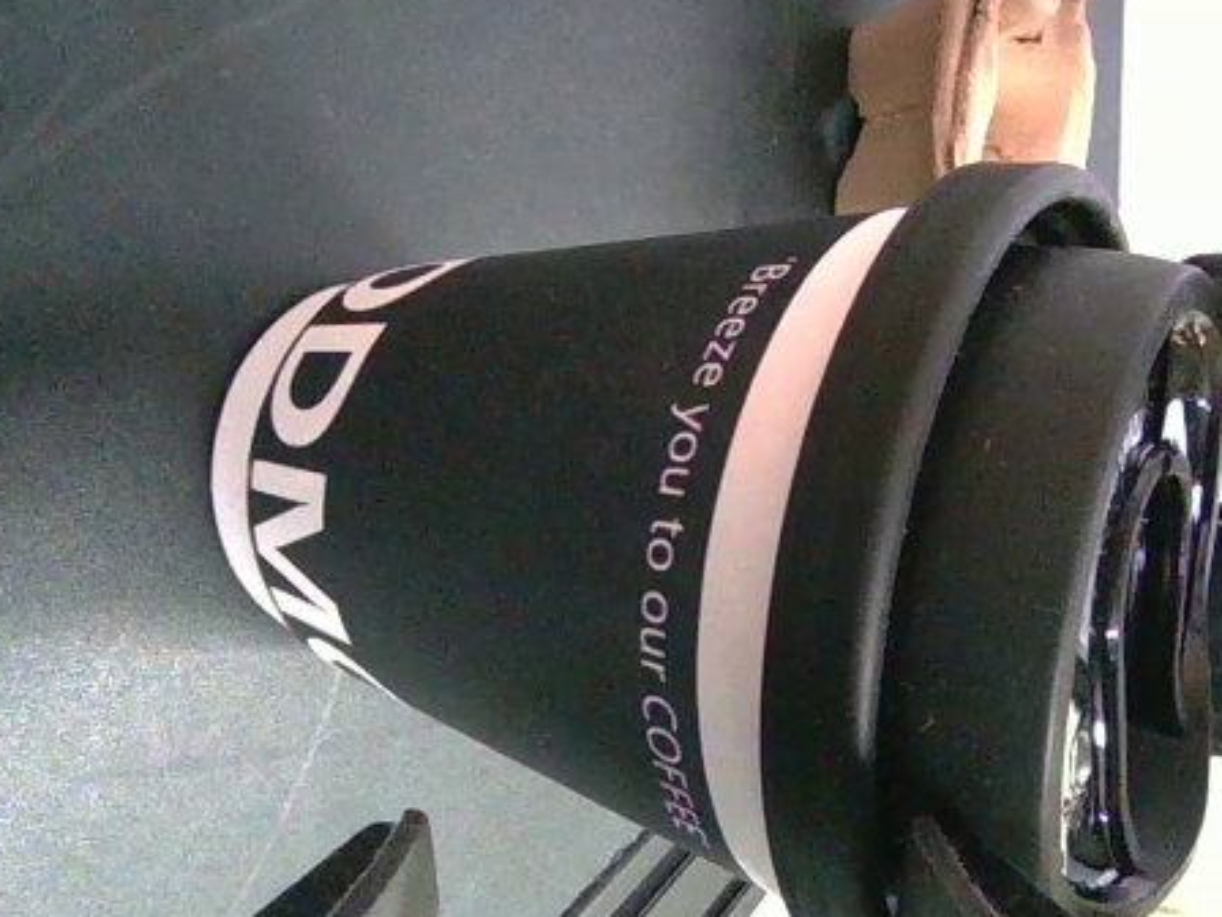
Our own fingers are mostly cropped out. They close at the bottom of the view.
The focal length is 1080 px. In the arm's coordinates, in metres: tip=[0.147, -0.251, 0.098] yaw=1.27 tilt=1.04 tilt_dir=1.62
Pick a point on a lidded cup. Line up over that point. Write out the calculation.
Lidded cup: pixel (525, 574)
Going straight down, the gripper lands at: (100, 701)
Offset right in the picture ~ 0.009 m
Offset up in the picture ~ 0.024 m
Picture right, in the arm's axes = (cos(yaw), sin(yaw)) = (cos(1.27), sin(1.27)) = (0.296, 0.955)
Picture up, in the arm's axes = (-sin(yaw), cos(yaw)) = (-0.955, 0.296)
Move = offset right * picture right + offset up * picture up = 0.009 * (0.296, 0.955) + 0.024 * (-0.955, 0.296) = (-0.020, 0.016) m
New position = tip + move = (0.147, -0.251) + (-0.020, 0.016) = (0.127, -0.235) m
Length of the move = sqrt((-0.020)**2 + 0.016**2) = 0.026 m
Lined up already (within 0.02 m)? 0.026 >= 0.02, so no
